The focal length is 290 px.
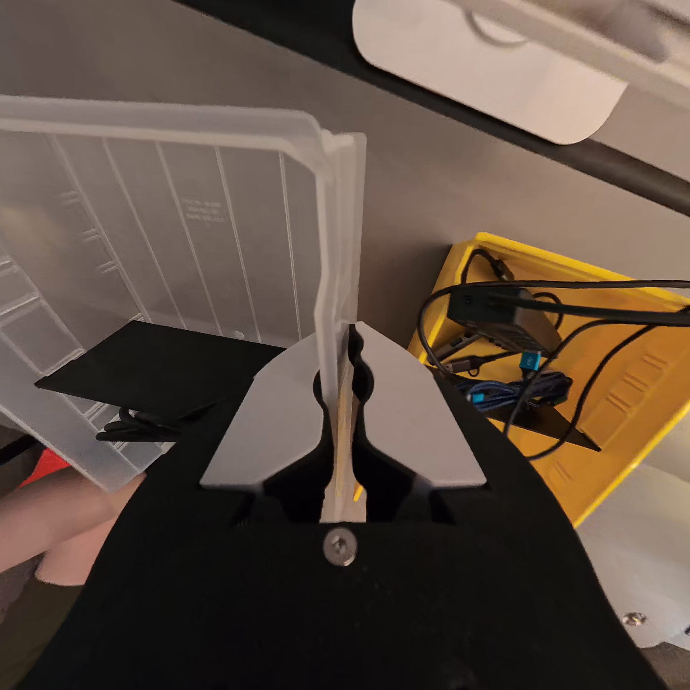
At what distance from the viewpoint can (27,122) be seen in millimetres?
92

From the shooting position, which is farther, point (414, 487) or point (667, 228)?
point (667, 228)

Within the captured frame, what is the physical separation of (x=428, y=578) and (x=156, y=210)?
206 mm

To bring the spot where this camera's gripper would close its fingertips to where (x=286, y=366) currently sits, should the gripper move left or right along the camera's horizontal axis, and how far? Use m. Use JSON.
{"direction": "left", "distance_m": 0.019}

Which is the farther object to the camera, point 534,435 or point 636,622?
point 636,622

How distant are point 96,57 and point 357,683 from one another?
441 millimetres

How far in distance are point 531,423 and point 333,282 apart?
0.287 m

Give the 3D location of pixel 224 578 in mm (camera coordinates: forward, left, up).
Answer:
(46, 19, -37)

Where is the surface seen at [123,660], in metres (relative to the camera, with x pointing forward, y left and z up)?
(0.039, 0.030, -0.042)

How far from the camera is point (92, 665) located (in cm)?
3.8

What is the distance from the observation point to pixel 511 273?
0.946 feet

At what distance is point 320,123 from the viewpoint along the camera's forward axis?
0.266 meters

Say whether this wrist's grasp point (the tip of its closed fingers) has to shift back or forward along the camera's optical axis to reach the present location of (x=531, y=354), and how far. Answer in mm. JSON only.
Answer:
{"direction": "forward", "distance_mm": 107}

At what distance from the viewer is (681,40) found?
0.401 feet

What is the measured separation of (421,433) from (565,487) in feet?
1.090

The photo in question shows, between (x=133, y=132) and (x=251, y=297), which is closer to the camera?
(x=133, y=132)

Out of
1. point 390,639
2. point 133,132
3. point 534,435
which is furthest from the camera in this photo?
point 534,435

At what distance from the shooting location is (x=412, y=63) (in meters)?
0.241

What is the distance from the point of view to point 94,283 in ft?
0.636

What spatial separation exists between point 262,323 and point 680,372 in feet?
1.090

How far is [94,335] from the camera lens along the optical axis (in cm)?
20.7

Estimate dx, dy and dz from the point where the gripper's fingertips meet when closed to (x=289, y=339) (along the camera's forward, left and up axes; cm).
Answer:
(6.3, 3.9, -0.3)

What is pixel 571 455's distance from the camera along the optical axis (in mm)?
304

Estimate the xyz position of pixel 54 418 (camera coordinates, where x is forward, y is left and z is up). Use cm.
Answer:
(19.8, 19.9, -5.0)

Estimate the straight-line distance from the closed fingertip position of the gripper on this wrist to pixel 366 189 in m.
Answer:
0.201

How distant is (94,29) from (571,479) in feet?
2.022

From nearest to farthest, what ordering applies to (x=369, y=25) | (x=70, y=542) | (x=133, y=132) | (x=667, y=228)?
(x=133, y=132) → (x=369, y=25) → (x=667, y=228) → (x=70, y=542)
